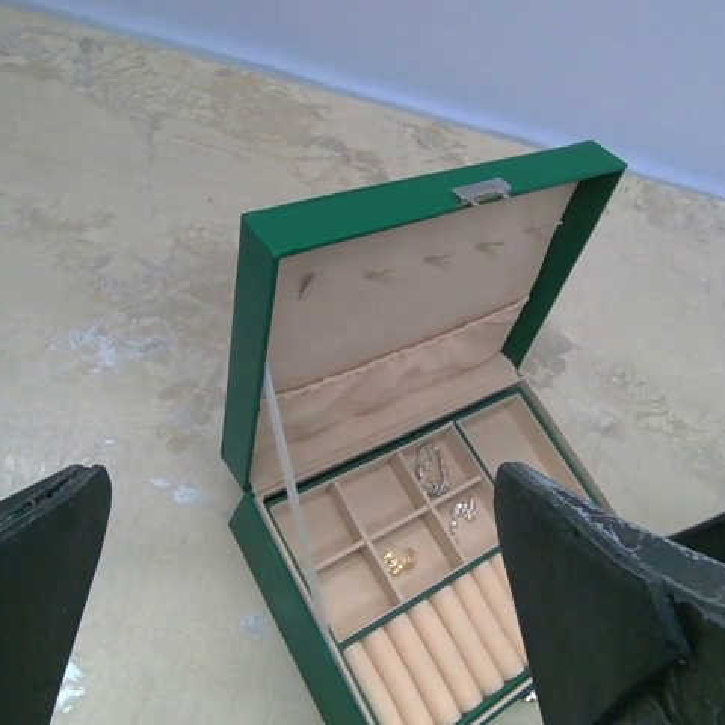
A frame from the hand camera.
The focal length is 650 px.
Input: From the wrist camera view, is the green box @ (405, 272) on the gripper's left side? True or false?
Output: False
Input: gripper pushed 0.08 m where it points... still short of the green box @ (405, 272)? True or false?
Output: True
